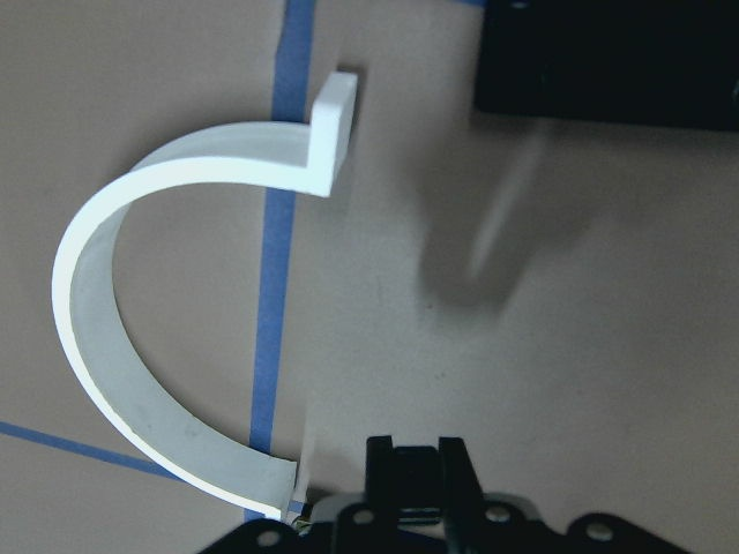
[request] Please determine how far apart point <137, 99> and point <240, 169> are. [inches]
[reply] 1.9
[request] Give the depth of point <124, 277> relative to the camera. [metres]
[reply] 0.201
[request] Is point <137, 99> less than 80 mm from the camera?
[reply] no
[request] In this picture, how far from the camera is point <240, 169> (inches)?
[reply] 5.5
